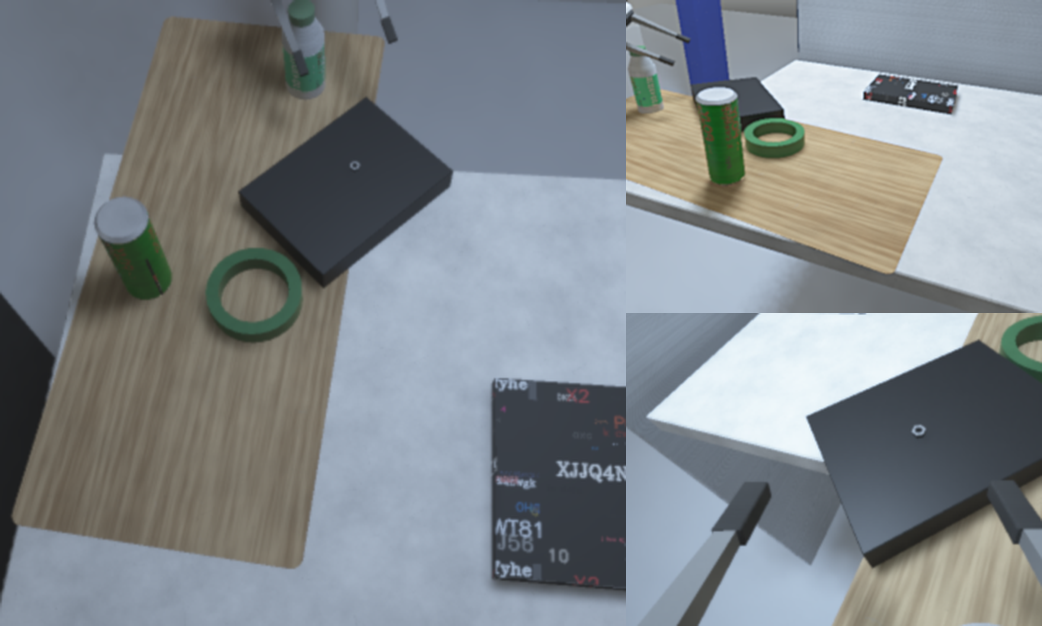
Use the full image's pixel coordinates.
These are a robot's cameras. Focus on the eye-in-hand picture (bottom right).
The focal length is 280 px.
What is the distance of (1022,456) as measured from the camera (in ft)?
0.603

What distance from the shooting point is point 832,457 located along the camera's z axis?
23.6 cm

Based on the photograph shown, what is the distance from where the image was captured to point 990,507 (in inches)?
8.09

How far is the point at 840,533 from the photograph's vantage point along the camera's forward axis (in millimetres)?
1045

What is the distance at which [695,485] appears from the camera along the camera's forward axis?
1.391 meters

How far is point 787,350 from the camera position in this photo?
41.3cm

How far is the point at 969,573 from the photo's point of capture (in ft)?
0.617

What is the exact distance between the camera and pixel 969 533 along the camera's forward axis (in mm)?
201
